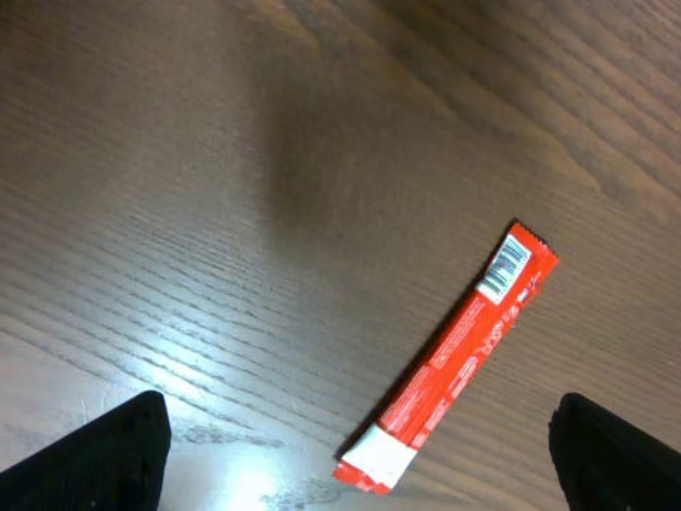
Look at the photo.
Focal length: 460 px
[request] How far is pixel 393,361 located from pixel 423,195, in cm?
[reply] 8.5 cm.
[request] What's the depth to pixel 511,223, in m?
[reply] 0.232 m.
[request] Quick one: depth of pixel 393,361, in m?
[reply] 0.234 m.
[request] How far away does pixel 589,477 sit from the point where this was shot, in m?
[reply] 0.080 m.
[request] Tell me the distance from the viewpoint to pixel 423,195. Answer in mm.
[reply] 225 mm.
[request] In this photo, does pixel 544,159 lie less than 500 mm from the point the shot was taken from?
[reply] Yes.
